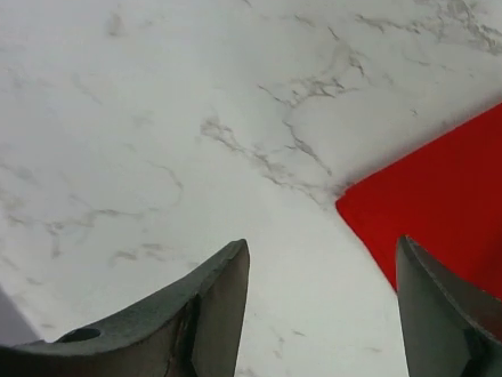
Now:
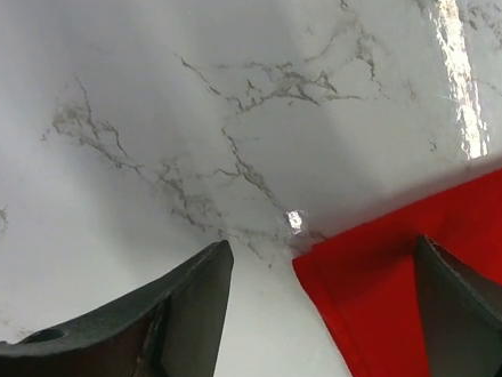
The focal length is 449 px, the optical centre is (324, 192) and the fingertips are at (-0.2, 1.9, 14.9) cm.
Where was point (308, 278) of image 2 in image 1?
[348, 216]
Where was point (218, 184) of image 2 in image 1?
[286, 155]
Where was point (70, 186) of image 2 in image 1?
[210, 165]
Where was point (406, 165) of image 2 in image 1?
[399, 127]
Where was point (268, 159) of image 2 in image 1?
[312, 135]
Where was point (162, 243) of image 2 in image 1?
[260, 197]
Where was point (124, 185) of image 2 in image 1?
[237, 162]
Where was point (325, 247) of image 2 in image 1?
[353, 192]
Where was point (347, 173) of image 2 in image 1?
[360, 138]
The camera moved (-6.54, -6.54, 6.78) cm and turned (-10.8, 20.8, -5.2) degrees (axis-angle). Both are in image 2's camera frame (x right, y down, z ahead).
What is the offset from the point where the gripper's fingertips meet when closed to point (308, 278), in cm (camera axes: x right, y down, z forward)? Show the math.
In image 1: (348, 216)
Lens distortion: small
With the camera's turn undone = (348, 216) rotated by (10.8, -20.8, 5.2) degrees = (181, 124)
Shift in y = 124 − 278 = -154 px
Pixels from centre = 124 − 192 = -68 px
Depth = (focal length × move down − pixels from centre × move ahead) / shift = (449 × (-6.54) − (-68) × 6.78) / (-154) = (-2936.46 − (-461.04)) / (-154) = -2475.42 / (-154) = 16.1 cm
Right of the camera = (x − centre x) × depth / focal length = (308 − 324) × 16.1 / 449 = -0.6 cm
Down from the camera = (y − centre y) × depth / focal length = (278 − 192) × 16.1 / 449 = 3.1 cm
From the fingertips = (right, down, depth) − fingertips = (-0.6, 3.1, 16.1) − (-0.2, 1.9, 14.9) = (-0.4, 1.2, 1.2) cm
Between the fingers? maybe
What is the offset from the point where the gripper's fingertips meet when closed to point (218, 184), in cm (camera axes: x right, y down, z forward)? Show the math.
In image 1: (286, 155)
Lens distortion: small
With the camera's turn undone = (286, 155) rotated by (10.8, -20.8, 5.2) degrees = (112, 46)
Shift in y = 46 − 184 = -138 px
Pixels from centre = 46 − 192 = -146 px
Depth = (focal length × move down − pixels from centre × move ahead) / shift = (449 × (-6.54) − (-146) × 6.78) / (-138) = (-2936.46 − (-989.88)) / (-138) = -1946.58 / (-138) = 14.1 cm
Right of the camera = (x − centre x) × depth / focal length = (218 − 324) × 14.1 / 449 = -3.3 cm
Down from the camera = (y − centre y) × depth / focal length = (184 − 192) × 14.1 / 449 = -0.3 cm
From the fingertips = (right, down, depth) − fingertips = (-3.3, -0.3, 14.1) − (-0.2, 1.9, 14.9) = (-3.1, -2.2, -0.8) cm
Between the fingers? no
